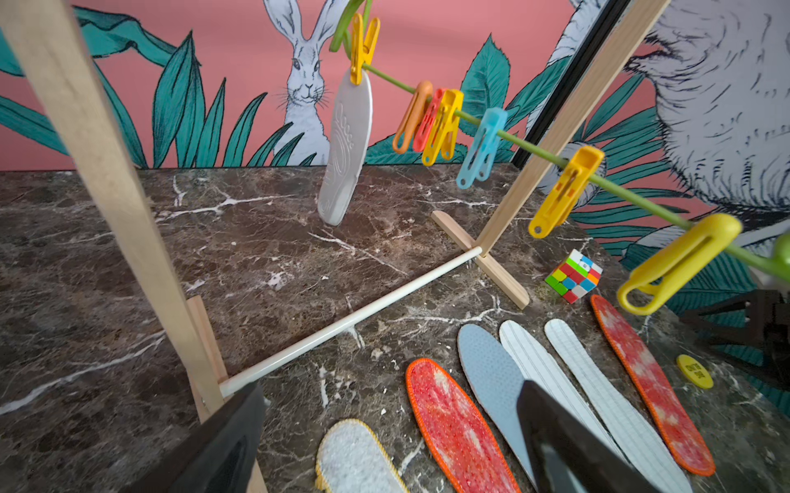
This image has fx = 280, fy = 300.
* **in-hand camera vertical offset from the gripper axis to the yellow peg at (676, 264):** up by 1.3 centimetres
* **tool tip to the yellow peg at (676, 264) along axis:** 5.8 centimetres
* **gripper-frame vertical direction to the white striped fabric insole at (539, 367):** down
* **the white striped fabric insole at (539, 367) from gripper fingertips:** 37.7 centimetres
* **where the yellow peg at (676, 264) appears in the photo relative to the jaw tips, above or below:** above
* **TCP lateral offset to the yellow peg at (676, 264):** right by 14.7 centimetres
